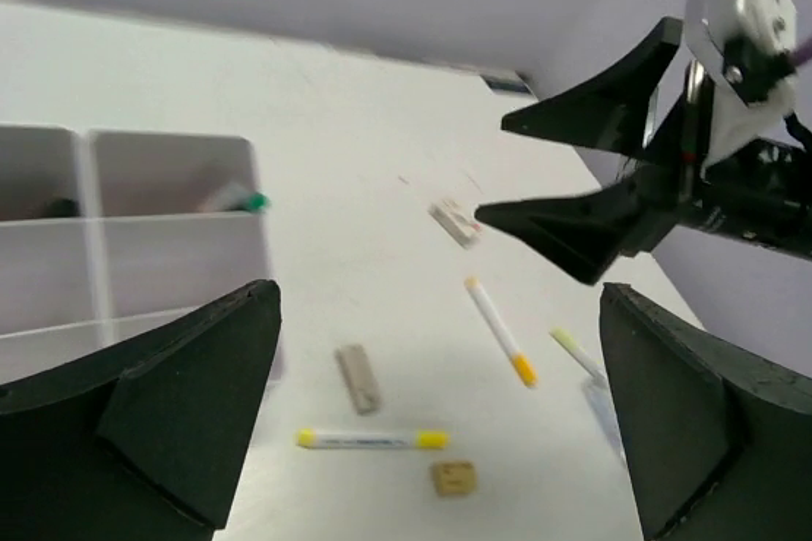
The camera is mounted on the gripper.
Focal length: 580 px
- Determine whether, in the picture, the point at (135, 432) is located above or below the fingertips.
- In the picture, the point at (135, 432) is below the fingertips.
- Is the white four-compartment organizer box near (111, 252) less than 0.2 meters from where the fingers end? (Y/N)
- N
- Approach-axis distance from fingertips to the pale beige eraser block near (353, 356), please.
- About 5.2 inches, forward only.
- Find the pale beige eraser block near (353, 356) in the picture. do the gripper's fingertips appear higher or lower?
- In the picture, the gripper's fingertips appear higher than the pale beige eraser block near (353, 356).
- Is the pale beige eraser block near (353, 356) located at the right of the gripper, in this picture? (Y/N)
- N
